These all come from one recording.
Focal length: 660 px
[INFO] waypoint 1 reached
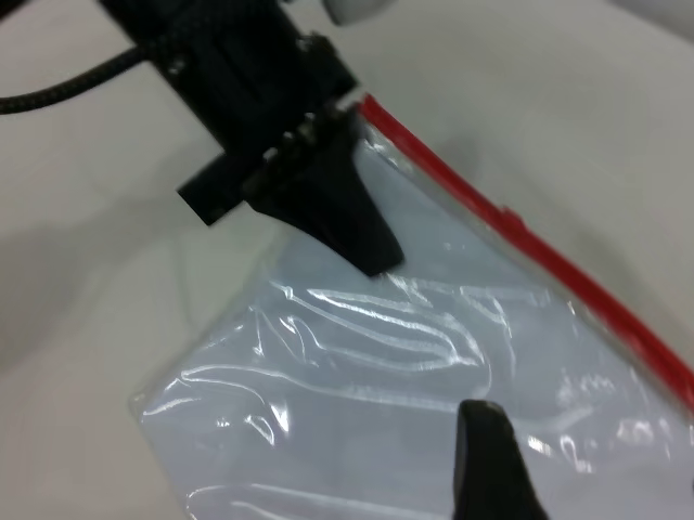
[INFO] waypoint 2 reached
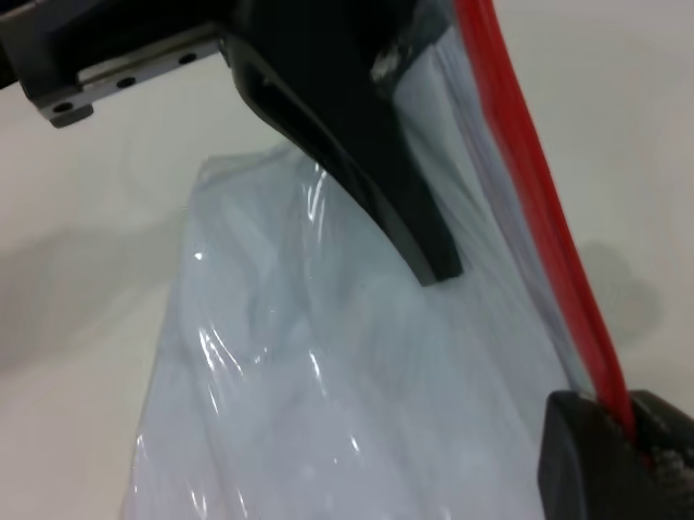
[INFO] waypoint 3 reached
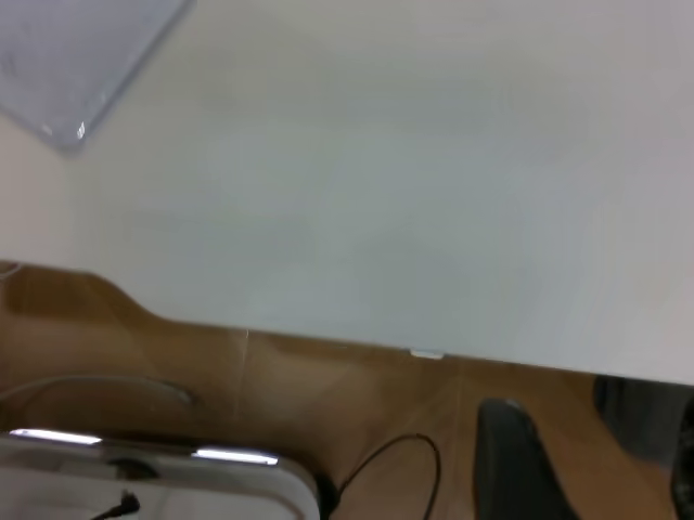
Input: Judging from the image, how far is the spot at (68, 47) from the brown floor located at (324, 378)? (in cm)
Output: 57.4
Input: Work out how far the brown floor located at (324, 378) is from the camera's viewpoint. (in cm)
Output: 90.2
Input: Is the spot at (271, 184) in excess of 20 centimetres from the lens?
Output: yes
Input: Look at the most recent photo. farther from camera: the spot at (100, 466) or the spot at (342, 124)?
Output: spot at (100, 466)
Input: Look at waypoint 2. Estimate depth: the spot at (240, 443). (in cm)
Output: 28.3
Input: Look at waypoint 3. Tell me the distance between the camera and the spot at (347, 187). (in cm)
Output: 42.9
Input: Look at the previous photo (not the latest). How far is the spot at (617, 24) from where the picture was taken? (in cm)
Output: 38.1
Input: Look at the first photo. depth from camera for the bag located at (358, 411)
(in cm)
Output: 35.1
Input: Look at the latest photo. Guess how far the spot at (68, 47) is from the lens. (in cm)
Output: 43.7
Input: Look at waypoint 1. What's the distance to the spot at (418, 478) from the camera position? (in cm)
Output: 32.4
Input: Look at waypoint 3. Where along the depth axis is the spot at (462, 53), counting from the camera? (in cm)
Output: 44.2
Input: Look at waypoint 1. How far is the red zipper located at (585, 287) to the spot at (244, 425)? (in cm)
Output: 19.7
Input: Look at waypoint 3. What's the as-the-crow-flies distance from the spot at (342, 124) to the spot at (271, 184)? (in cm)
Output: 6.2
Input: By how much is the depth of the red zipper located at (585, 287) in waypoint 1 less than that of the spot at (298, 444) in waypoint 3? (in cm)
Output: 55.1
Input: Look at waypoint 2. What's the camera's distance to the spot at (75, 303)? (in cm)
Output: 37.6
